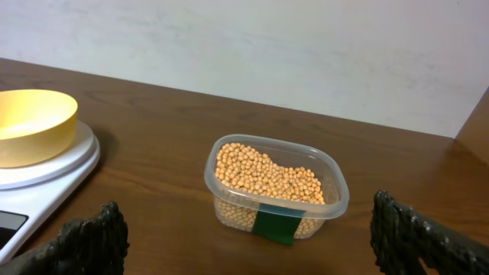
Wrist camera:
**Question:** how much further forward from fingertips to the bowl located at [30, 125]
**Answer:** 8.7 inches

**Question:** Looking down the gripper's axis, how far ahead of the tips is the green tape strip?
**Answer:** 5.1 inches

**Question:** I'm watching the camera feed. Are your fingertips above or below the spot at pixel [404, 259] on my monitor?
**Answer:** Above

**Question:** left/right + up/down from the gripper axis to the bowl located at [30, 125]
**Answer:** Left by 10.9 inches / down by 1.9 inches

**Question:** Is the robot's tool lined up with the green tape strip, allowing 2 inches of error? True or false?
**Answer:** False

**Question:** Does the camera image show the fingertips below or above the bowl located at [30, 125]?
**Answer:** Below

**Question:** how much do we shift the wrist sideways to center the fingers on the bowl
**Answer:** Left by 10.9 inches

